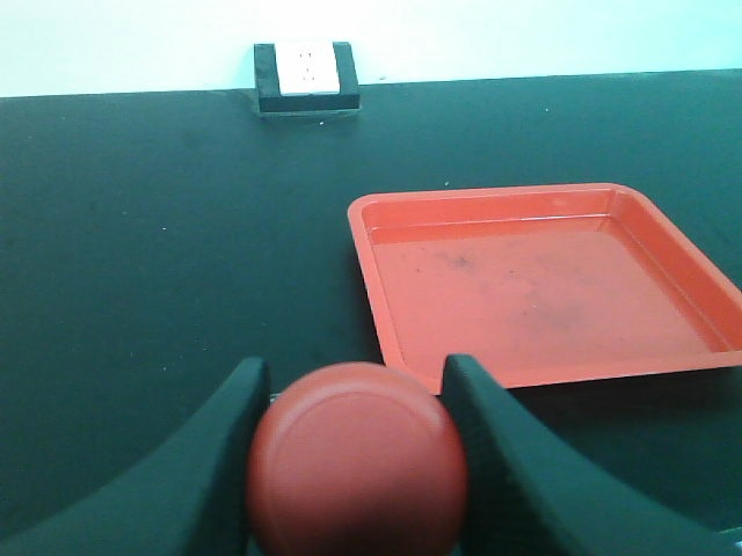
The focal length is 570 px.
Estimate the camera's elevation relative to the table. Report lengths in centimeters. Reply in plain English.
The camera is at 36.4 centimeters.
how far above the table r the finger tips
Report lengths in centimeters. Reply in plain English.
The tips are 26.5 centimeters up.
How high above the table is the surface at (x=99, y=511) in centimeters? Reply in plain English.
It's 29.5 centimeters up.
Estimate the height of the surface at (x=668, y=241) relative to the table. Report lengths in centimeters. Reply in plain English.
Its height is 2.6 centimeters.
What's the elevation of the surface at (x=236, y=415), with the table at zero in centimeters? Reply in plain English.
Its height is 28.3 centimeters.
